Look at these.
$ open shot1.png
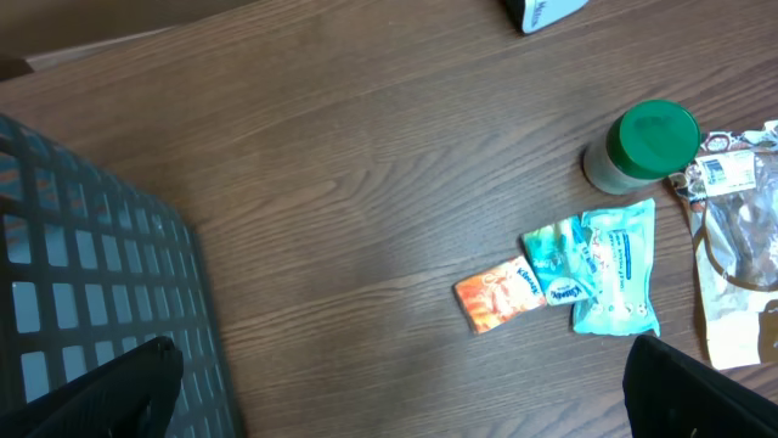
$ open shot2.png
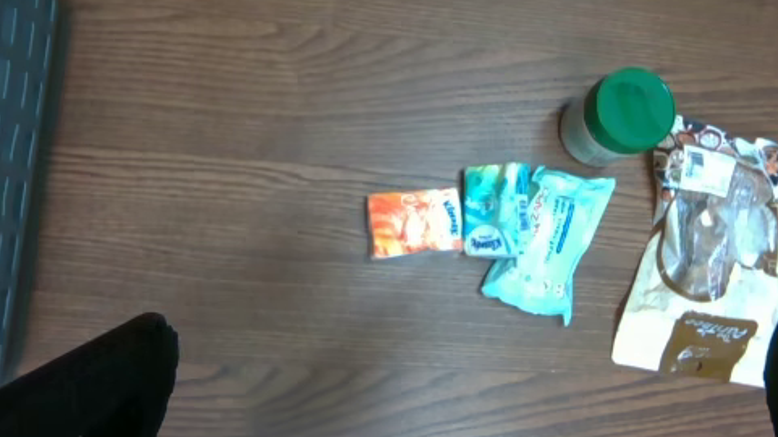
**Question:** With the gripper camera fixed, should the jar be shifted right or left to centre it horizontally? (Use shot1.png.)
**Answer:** left

